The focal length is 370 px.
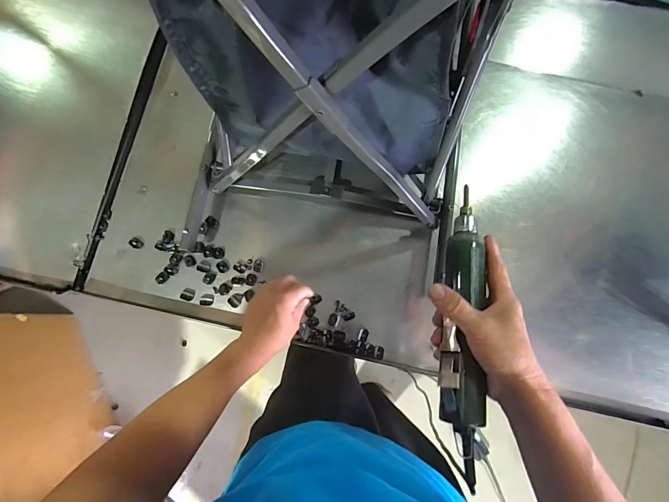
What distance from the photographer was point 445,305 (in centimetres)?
32.8

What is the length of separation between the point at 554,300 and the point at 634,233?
19.9 centimetres

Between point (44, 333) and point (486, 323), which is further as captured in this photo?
point (44, 333)

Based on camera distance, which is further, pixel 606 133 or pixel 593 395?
pixel 606 133

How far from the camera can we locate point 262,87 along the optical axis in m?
0.395

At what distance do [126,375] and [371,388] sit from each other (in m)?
0.878

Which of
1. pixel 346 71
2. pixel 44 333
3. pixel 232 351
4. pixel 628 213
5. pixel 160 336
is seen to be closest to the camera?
pixel 346 71

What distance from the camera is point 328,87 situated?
0.330m

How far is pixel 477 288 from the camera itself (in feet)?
1.191

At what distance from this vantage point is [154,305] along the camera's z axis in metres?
0.568

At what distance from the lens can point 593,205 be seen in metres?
0.629

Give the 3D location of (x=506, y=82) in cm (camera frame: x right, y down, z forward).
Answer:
(31.5, -30.9, 67.4)

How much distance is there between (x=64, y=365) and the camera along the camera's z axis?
3.617 ft

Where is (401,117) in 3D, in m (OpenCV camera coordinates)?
(0.084, -0.167, 0.461)

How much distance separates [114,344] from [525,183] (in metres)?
1.409

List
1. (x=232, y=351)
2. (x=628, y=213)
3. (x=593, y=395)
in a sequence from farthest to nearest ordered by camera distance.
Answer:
(x=628, y=213), (x=593, y=395), (x=232, y=351)

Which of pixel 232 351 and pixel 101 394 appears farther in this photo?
pixel 101 394

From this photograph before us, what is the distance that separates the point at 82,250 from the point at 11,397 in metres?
0.603

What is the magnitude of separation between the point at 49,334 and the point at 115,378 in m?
0.288

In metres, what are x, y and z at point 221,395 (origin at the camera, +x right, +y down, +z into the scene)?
(-0.125, 0.160, 0.406)

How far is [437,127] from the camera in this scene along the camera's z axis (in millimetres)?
474

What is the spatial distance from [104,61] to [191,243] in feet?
1.258

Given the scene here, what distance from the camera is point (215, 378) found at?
16.20 inches
